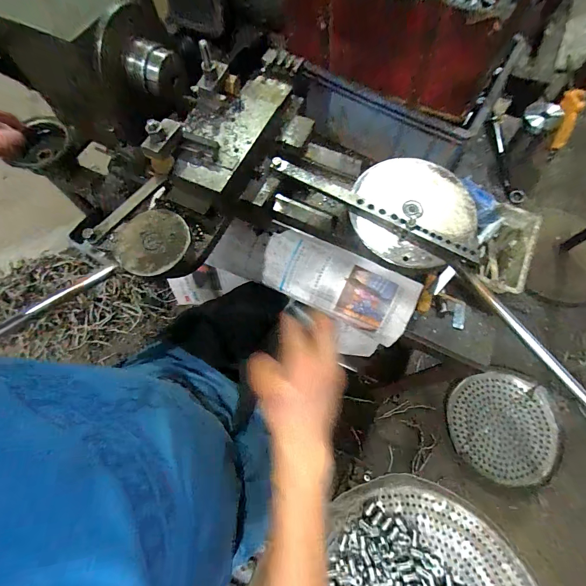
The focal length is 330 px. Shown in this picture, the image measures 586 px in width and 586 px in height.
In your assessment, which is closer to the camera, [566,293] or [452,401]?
[452,401]

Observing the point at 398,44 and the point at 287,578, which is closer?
the point at 287,578

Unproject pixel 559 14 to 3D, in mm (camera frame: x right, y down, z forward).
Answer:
(670, -701, 819)

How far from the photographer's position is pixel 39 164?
2.181ft

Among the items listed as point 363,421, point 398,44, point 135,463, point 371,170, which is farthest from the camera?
point 363,421

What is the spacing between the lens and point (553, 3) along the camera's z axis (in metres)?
0.728

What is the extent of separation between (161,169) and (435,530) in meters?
0.680

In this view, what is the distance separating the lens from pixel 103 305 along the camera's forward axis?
1.283 m

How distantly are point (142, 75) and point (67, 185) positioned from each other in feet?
1.159

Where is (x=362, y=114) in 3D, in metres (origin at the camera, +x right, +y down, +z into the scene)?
(0.133, -0.341, 0.623)

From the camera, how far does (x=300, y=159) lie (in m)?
0.552

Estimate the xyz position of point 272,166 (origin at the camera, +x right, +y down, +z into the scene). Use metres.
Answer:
(-0.032, -0.198, 0.509)

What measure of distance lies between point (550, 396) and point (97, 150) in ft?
5.114

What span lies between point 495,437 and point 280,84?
4.242ft

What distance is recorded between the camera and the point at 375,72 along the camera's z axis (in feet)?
2.019

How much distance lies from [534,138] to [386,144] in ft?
0.953

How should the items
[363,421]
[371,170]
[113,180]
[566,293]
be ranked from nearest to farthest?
[371,170]
[113,180]
[363,421]
[566,293]

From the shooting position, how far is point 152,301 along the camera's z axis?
1.315 m

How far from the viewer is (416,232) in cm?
46.5

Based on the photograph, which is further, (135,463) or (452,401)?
(452,401)

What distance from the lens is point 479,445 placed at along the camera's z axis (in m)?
1.155

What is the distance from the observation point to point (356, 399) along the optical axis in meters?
1.210

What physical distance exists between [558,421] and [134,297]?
163.2 centimetres
